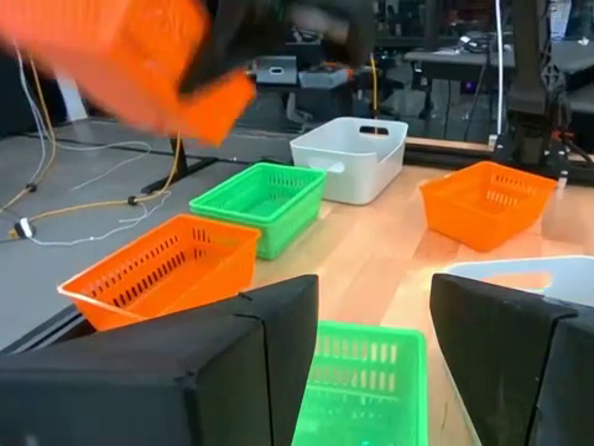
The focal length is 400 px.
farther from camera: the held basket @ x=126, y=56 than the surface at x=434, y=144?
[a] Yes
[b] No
[b] No
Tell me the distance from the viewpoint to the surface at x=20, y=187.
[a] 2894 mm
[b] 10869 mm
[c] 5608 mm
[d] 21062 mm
[a] 2894 mm
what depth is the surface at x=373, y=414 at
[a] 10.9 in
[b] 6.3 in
[a] 10.9 in
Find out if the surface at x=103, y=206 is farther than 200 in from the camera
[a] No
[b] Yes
[a] No
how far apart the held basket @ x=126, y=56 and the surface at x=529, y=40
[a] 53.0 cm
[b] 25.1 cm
[a] 53.0 cm
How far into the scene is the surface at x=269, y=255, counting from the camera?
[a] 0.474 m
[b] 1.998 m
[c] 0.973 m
[a] 0.474 m
